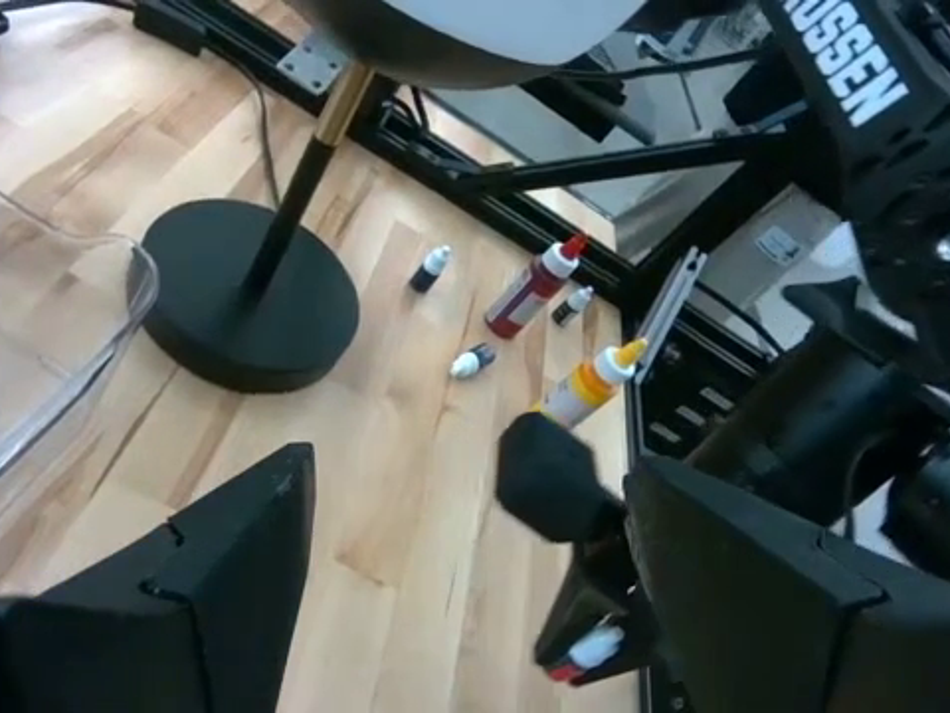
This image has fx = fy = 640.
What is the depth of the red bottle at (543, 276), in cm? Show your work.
True span ≈ 11.5 cm
Edge pixels: (491, 329), (585, 235)
Span in the image = √((585 − 491)² + (329 − 235)²) = 133 px
Distance = focal length × true span ÷ span in the image = 640 × 11.5 ÷ 133 = 55.3 cm
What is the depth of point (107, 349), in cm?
37.6
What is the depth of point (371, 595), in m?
0.370
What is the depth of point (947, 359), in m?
0.202
